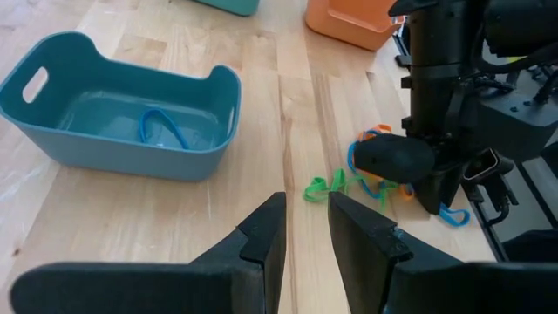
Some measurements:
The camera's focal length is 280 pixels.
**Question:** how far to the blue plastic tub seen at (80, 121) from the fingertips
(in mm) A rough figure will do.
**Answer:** roughly 237 millimetres

